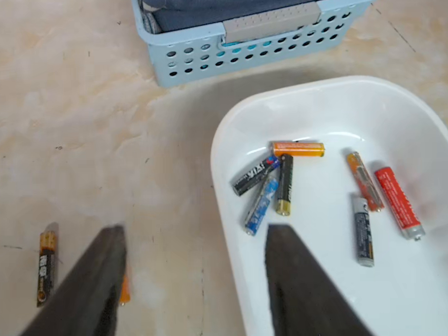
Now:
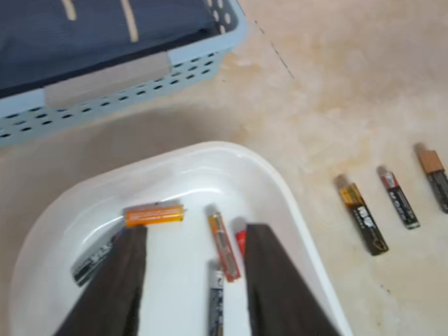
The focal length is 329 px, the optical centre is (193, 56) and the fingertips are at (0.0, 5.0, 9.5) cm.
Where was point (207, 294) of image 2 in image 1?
[353, 218]
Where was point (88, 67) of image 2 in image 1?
[251, 13]
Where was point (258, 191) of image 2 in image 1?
[400, 128]
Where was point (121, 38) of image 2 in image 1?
out of view
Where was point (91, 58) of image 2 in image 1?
[251, 8]
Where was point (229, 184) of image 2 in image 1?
[365, 129]
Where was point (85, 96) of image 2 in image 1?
[251, 31]
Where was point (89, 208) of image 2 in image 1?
[242, 133]
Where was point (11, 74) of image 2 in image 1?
[192, 17]
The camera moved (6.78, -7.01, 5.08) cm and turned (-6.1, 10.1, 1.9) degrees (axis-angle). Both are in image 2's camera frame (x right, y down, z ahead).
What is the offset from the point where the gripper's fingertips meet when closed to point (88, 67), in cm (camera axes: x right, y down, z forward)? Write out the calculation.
Match in image 1: (251, 13)
Lens distortion: small
Corrected for the turn = (251, 13) rotated by (6.1, -10.1, -1.9) degrees = (191, -23)
Disparity in x = 191 - 88 = 103 px
Pixels from centre = 191 - 193 = -2 px
Depth = (focal length * move right - pixels from centre * move ahead) / disparity = (329 * 6.78 - (-2) * 5.08) / 103 = (2230.62 - (-10.16)) / 103 = 2240.78 / 103 = 21.8 cm
Right of the camera = (x - centre x) * depth / focal length = (88 - 193) * 21.8 / 329 = -7.0 cm
Down from the camera = (y - centre y) * depth / focal length = (67 - 56) * 21.8 / 329 = 0.7 cm
Offset = (right, down, depth) - fingertips = (-7.0, 0.7, 21.8) - (0.0, 5.0, 9.5) = (-7.0, -4.3, 12.3) cm
Between the fingers? no
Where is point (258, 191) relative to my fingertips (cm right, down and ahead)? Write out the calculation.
Match in image 1: (400, 128)
Lens distortion: small
Corrected for the turn = (400, 128) rotated by (6.1, -10.1, -1.9) degrees = (325, 82)
Disparity in y = 82 - 191 = -109 px
Pixels from centre = 82 - 56 = 26 px
Depth = (focal length * move down - pixels from centre * move ahead) / disparity = (329 * (-7.01) - 26 * 5.08) / (-109) = (-2306.29 - 132.08) / (-109) = -2438.37 / (-109) = 22.4 cm
Right of the camera: about 4.5 cm
Down from the camera: about 8.6 cm
Offset = (right, down, depth) - fingertips = (4.5, 8.6, 22.4) - (0.0, 5.0, 9.5) = (4.5, 3.6, 12.9) cm
Between the fingers? no
